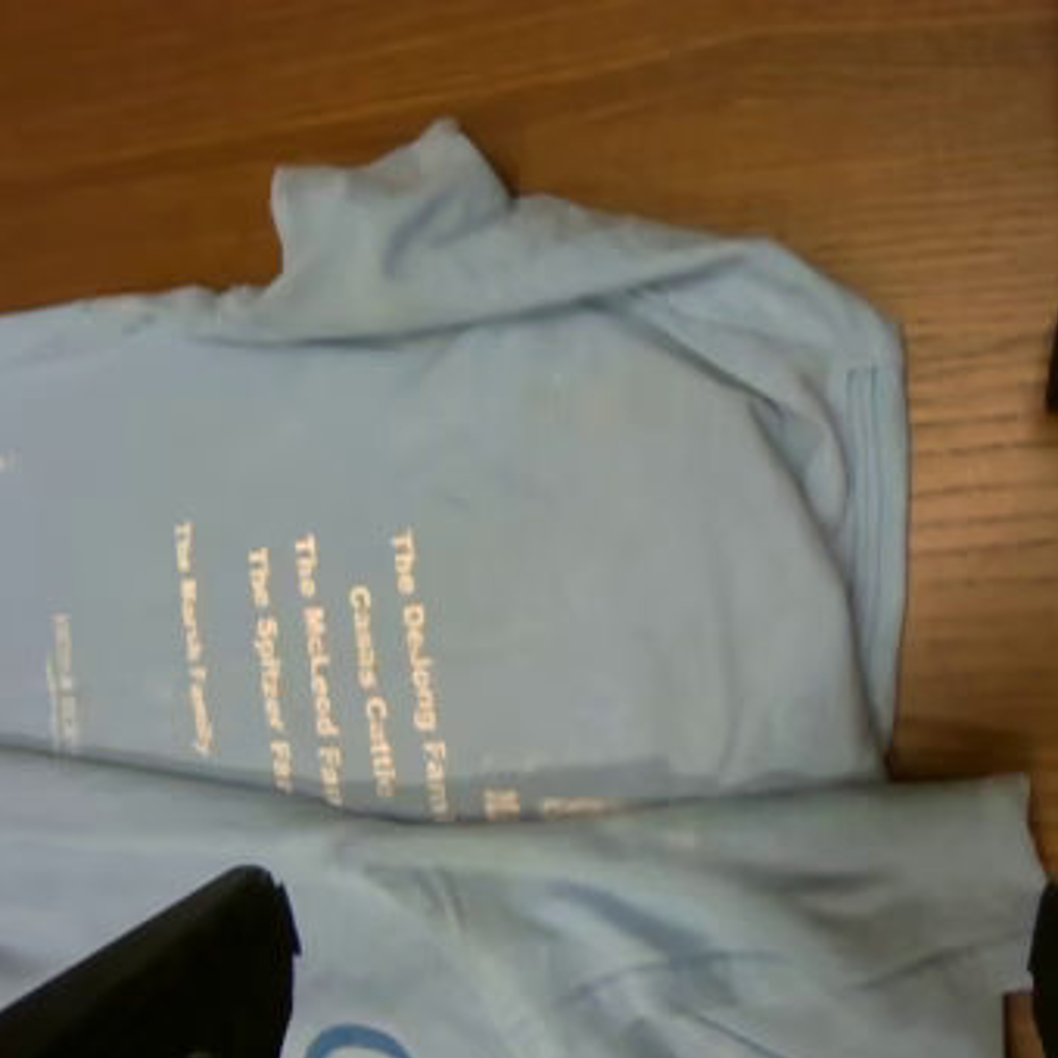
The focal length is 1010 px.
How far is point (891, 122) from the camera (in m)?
0.310
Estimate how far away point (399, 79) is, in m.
0.359
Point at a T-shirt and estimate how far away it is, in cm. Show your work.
Pixel: (402, 533)
Opposite edges: (290, 172), (290, 791)
Span in pixels = 791 - 172 = 619 px
Actual span ≈ 21.8 cm
Distance = focal length × actual span / span in pixels = 1010 × 21.8 / 619 = 35.6 cm
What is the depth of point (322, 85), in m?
0.368
